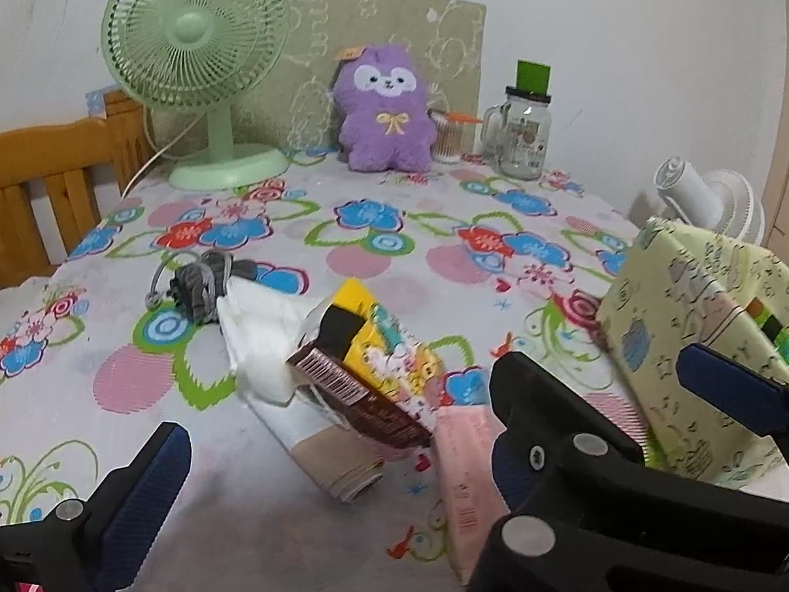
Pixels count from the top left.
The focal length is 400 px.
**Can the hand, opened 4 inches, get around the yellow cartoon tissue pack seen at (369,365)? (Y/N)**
Y

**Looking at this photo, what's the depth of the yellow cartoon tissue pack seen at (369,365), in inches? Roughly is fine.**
around 7 inches

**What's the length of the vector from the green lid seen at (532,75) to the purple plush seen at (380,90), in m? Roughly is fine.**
around 0.23 metres

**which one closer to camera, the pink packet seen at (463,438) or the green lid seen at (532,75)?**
the pink packet

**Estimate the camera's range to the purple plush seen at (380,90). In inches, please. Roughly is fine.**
around 20 inches

